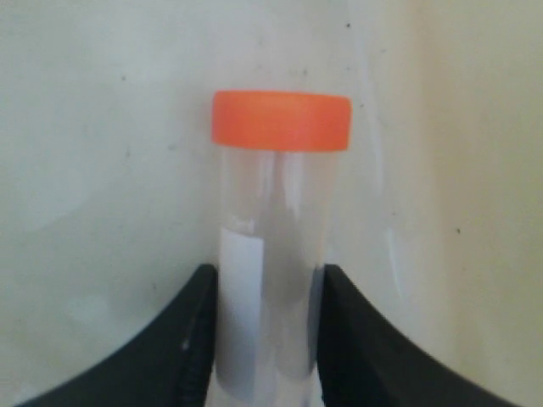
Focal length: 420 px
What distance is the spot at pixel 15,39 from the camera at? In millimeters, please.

104 mm

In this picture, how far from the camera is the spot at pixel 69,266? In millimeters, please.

116 mm

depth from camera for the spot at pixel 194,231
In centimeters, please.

12.1 cm

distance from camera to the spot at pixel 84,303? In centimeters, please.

11.9 cm

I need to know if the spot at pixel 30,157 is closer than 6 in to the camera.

yes

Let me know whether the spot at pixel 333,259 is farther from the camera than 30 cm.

no

